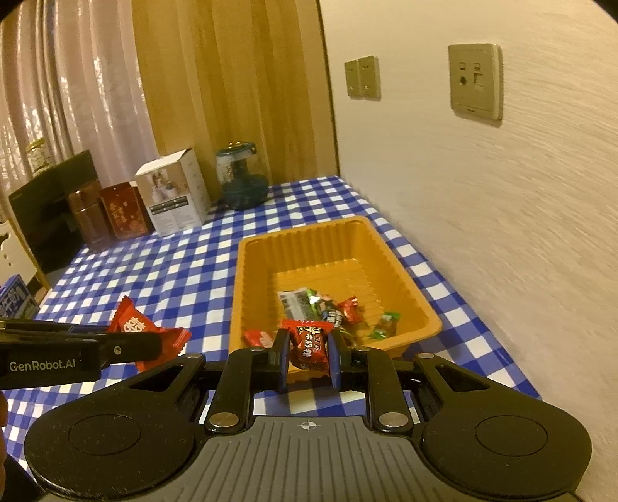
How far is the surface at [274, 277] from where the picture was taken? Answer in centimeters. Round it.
48
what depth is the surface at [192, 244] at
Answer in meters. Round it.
0.63
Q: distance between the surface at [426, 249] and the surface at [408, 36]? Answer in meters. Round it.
0.35
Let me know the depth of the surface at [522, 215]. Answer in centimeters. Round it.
23
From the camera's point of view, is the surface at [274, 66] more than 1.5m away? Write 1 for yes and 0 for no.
0
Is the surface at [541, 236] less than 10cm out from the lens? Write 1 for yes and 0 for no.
0
